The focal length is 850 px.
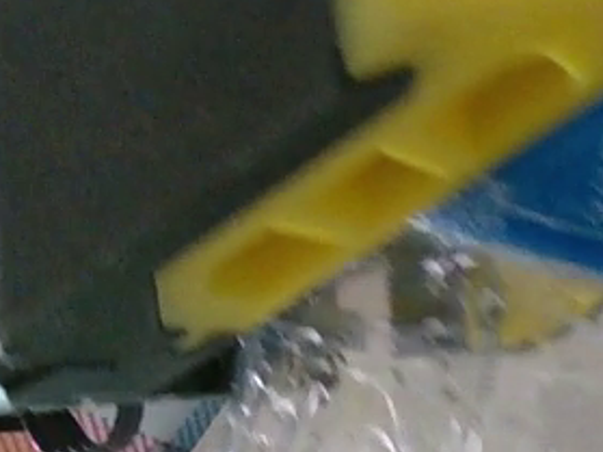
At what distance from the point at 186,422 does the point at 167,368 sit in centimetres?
69.5

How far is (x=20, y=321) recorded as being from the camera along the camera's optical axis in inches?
2.61

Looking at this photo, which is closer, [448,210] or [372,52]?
[372,52]

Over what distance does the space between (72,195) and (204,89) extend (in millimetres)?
14

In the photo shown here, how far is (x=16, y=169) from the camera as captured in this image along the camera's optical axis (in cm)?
6.8

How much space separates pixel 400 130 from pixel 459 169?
0.010 metres

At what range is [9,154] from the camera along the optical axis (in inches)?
2.71

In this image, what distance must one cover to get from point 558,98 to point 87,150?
3.4 cm

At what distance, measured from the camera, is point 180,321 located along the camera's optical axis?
7.2cm

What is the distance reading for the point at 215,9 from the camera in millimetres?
59

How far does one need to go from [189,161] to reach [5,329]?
0.070ft

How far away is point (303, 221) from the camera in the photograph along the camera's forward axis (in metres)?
0.064

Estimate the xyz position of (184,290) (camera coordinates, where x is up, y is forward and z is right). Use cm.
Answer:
(-0.5, 6.8, -0.9)

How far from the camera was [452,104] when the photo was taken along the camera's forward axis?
58 millimetres

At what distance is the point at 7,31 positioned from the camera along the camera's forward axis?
0.071 metres

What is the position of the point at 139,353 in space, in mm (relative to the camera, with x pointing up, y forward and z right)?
(-11, 75, -14)

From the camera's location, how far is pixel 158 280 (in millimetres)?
65

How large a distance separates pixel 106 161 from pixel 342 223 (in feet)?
0.059

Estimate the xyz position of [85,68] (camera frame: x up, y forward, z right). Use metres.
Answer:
(0.011, 0.065, -0.015)
